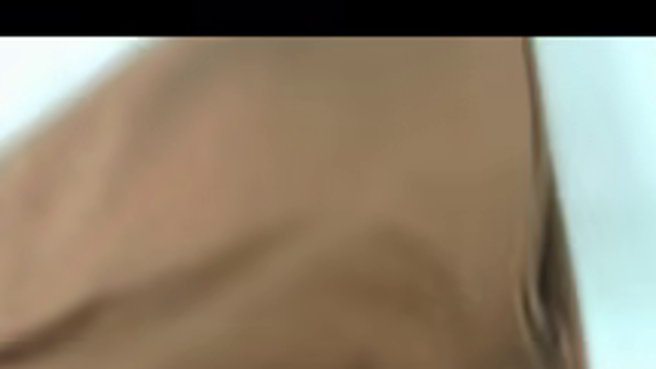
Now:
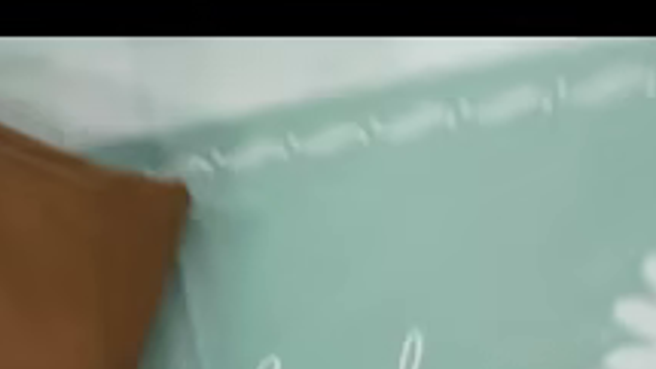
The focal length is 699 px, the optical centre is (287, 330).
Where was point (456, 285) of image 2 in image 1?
out of view
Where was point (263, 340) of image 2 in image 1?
out of view
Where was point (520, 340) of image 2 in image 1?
out of view
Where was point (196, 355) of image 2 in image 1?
out of view
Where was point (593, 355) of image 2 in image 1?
out of view
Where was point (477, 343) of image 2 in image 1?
out of view
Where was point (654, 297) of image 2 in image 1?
out of view
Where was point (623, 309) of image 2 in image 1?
out of view
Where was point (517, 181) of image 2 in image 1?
out of view
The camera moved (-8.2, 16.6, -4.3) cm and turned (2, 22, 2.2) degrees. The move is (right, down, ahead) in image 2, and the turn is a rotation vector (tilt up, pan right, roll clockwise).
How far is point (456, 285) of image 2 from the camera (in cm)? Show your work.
In image 1: out of view, so can't triangulate
Depth by eye ≈ 30.1 cm
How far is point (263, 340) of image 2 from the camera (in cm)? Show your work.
In image 1: out of view, so can't triangulate
Depth by eye ≈ 33.4 cm
